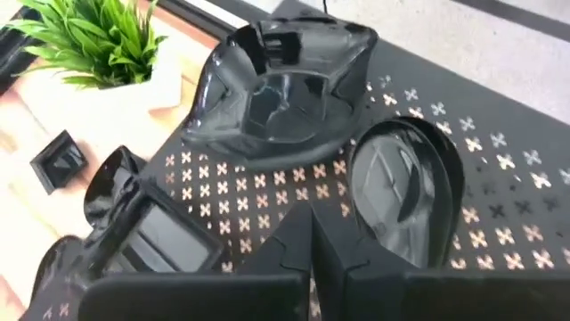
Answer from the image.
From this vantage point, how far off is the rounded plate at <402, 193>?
0.133 m
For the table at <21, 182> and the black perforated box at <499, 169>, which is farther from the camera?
The table
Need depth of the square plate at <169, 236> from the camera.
0.151 m
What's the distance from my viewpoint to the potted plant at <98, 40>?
0.250 m
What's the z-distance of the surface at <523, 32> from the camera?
1.123 m
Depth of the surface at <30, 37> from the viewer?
0.437 m
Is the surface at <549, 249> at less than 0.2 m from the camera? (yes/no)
Yes
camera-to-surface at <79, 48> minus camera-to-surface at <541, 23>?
-0.864 m
